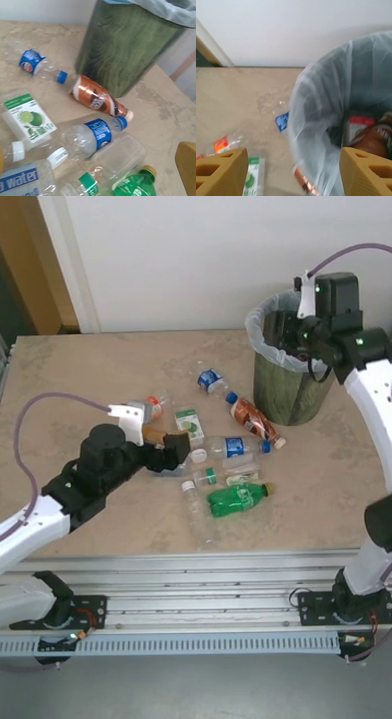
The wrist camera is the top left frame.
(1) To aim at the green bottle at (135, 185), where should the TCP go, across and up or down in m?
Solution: 0.083 m to the right; 0.212 m down.
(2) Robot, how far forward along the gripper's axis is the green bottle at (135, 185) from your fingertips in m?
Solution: Roughly 0.127 m.
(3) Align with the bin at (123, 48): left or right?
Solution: Right.
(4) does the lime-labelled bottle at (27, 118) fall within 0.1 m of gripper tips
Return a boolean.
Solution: False
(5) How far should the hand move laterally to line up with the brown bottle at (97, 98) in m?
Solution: 0.022 m to the right.
